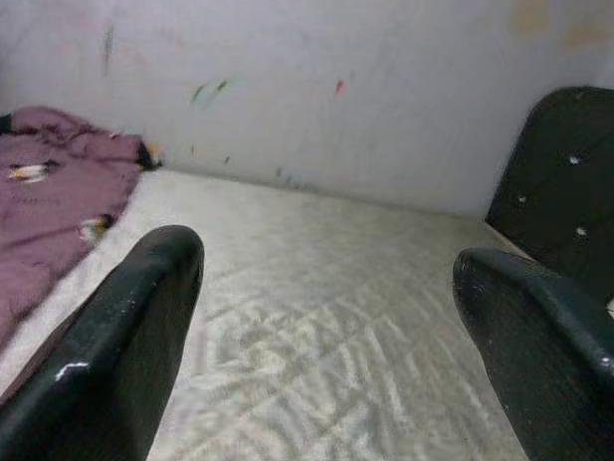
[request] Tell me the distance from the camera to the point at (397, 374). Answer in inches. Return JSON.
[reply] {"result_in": 27.4}
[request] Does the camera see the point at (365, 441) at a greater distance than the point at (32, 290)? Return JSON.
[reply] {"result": false}
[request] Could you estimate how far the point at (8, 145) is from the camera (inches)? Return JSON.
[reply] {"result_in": 43.3}
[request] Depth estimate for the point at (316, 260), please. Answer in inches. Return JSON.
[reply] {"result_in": 39.6}
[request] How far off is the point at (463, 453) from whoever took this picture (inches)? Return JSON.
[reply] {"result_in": 22.8}
